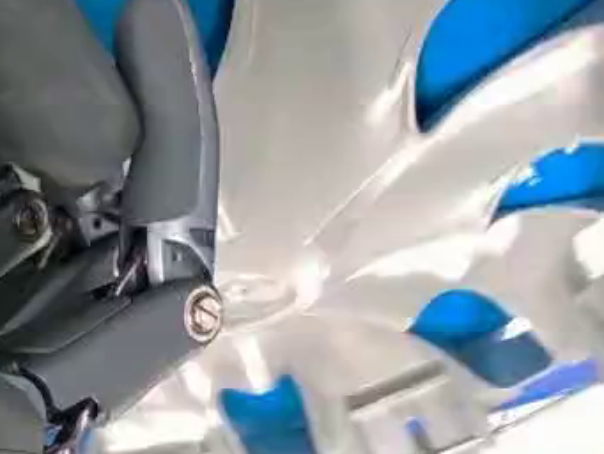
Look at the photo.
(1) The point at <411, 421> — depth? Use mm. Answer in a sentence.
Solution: The point at <411, 421> sits 375 millimeters from the camera.
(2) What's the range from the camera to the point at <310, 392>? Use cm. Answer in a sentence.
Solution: The camera sees the point at <310, 392> at a depth of 36.5 centimeters.
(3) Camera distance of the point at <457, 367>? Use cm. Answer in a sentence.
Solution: Measured from the camera, the point at <457, 367> is 37.0 centimeters away.
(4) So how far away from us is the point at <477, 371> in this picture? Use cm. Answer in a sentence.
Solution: In camera coordinates, the point at <477, 371> has a depth of 36.9 centimeters.
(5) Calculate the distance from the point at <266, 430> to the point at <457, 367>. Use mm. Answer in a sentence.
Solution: The straight-line distance between the point at <266, 430> and the point at <457, 367> is 94 millimeters.
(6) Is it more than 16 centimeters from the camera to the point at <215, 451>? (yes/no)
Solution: yes
